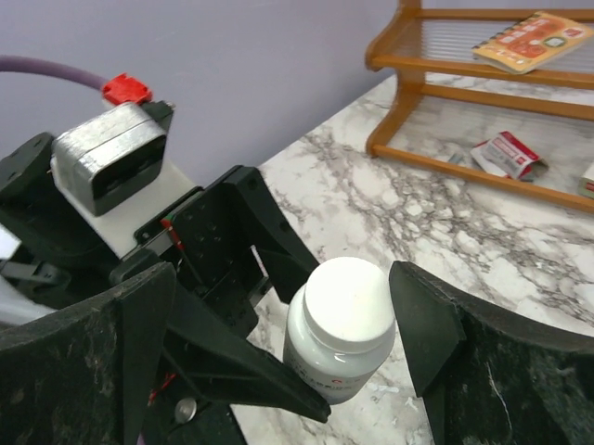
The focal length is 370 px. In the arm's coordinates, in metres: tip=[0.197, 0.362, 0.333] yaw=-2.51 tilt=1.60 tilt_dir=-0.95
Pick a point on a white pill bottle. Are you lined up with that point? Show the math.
White pill bottle: at (341, 320)
Where the gripper would land if lowered straight down: (301, 299)
Gap right in the image ≈ 0.020 m
Gap up in the image ≈ -0.020 m
Image right, in the arm's axes = (cos(yaw), sin(yaw)) = (cos(-2.51), sin(-2.51)) = (-0.807, -0.590)
Image up, in the arm's axes = (-sin(yaw), cos(yaw)) = (0.590, -0.807)
Move = gap right * image right + gap up * image up = 0.020 * (-0.807, -0.590) + (-0.020) * (0.590, -0.807) = (-0.028, 0.004) m
Goal = tip + move = (0.197, 0.362) + (-0.028, 0.004) = (0.169, 0.366) m
Distance to move = sqrt((-0.028)^2 + 0.004^2) = 0.028 m
Lined up (within 0.02 m)? 0.028 >= 0.02, so no
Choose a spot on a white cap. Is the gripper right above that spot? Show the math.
White cap: at (347, 301)
Where the gripper would land if lowered straight down: (301, 299)
Gap right in the image ≈ 0.024 m
Gap up in the image ≈ -0.011 m
Image right, in the arm's axes = (cos(yaw), sin(yaw)) = (cos(-2.51), sin(-2.51)) = (-0.807, -0.590)
Image up, in the arm's axes = (-sin(yaw), cos(yaw)) = (0.590, -0.807)
Move = gap right * image right + gap up * image up = 0.024 * (-0.807, -0.590) + (-0.011) * (0.590, -0.807) = (-0.026, -0.005) m
Goal = tip + move = (0.197, 0.362) + (-0.026, -0.005) = (0.171, 0.357) m
Distance to move = sqrt((-0.026)^2 + (-0.005)^2) = 0.026 m
Lined up (within 0.02 m)? 0.026 >= 0.02, so no
